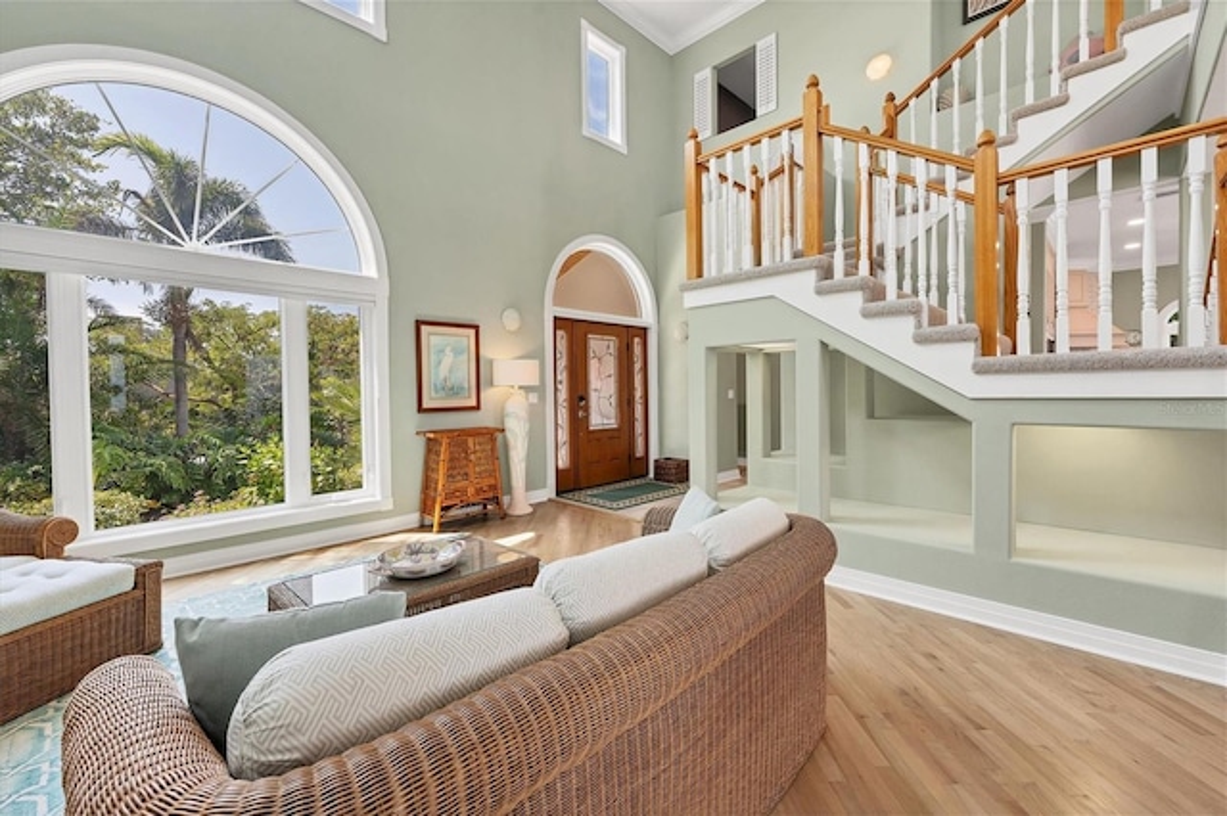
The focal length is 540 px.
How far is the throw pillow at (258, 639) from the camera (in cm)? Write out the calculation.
Endpoints: (174, 642), (405, 613)
Real span ≈ 40.5 cm
Apparent span = √((405 − 174)² + (642 − 613)²) = 233 px
Depth = focal length × real span ÷ apparent span = 540 × 40.5 ÷ 233 = 93.9 cm
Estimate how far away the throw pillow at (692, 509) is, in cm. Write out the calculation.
Endpoints: (704, 490), (671, 531)
Real span ≈ 20.3 cm
Apparent span = √((704 − 671)² + (531 − 490)²) = 53 px
Depth = focal length × real span ÷ apparent span = 540 × 20.3 ÷ 53 = 206.8 cm
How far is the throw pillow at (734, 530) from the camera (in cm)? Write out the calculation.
Endpoints: (706, 552), (786, 511)
Real span ≈ 27.3 cm
Apparent span = √((786 − 706)² + (552 − 511)²) = 90 px
Depth = focal length × real span ÷ apparent span = 540 × 27.3 ÷ 90 = 163.8 cm
